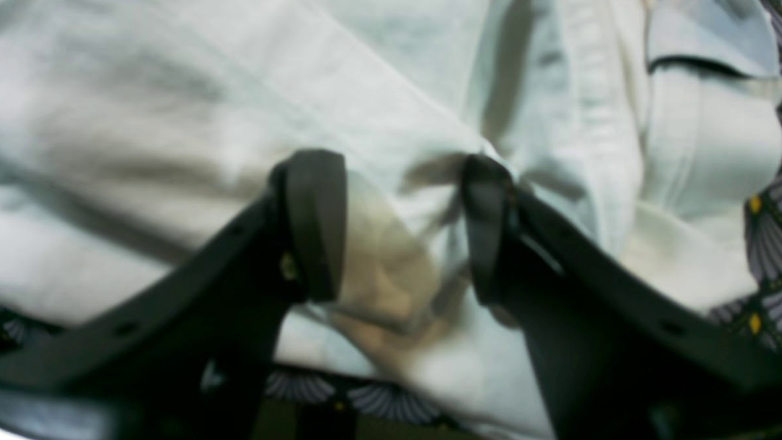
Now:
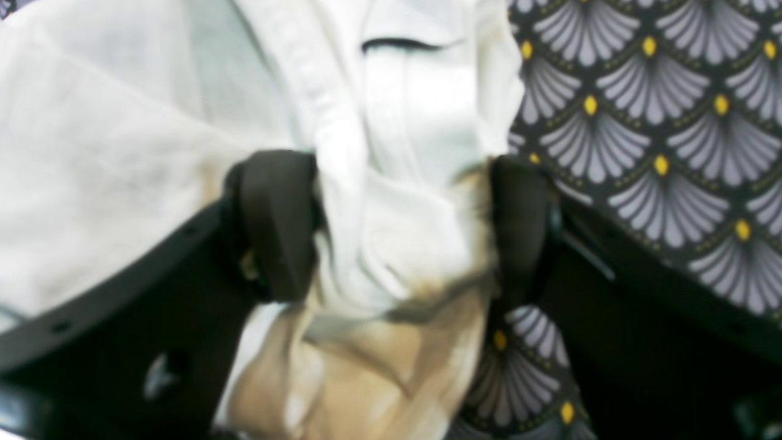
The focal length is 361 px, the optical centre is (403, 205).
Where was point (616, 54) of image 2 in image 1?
out of view
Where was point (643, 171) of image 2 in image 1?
out of view
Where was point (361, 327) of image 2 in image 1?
hidden
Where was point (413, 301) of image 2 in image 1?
hidden
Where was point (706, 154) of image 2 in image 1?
out of view
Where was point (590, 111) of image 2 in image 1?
out of view
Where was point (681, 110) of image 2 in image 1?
out of view
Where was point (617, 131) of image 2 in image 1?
out of view
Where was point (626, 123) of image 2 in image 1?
out of view
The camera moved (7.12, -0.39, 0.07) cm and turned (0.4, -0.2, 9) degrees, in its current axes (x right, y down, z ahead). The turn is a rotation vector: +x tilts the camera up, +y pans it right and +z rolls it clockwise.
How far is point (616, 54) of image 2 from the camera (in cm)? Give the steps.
Same point in image 1: out of view, so can't triangulate
Depth ≈ 11.8 cm
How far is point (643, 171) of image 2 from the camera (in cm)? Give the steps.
Same point in image 1: out of view, so can't triangulate
Depth ≈ 11.4 cm
